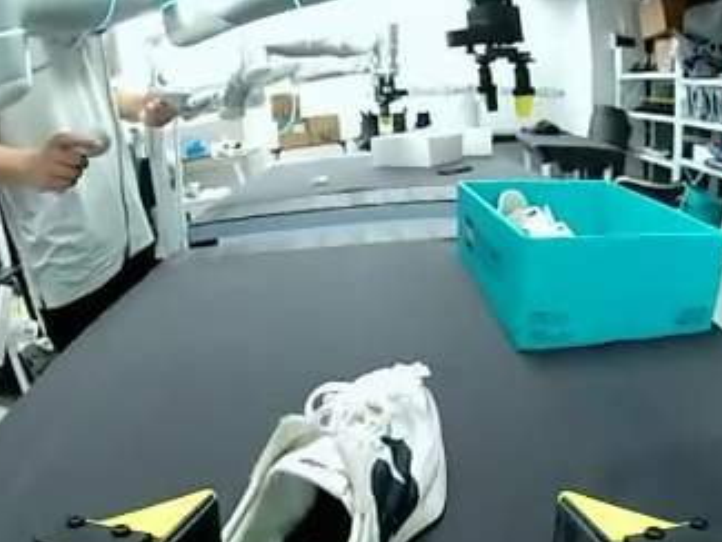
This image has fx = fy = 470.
What's the camera depth reading for the spot at pixel (563, 514)?
around 0.095 metres
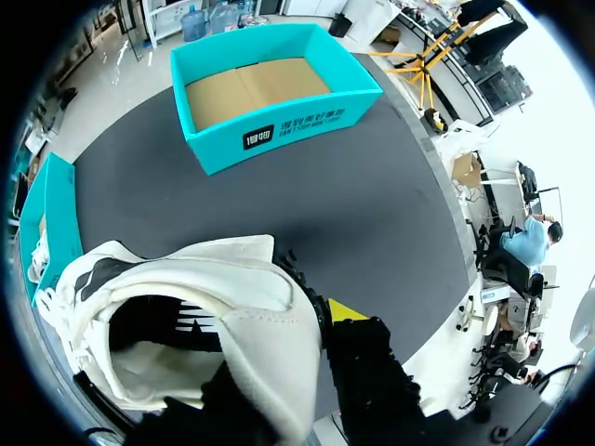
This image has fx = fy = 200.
What's the camera depth reading for the spot at pixel (361, 278)?
around 0.405 metres
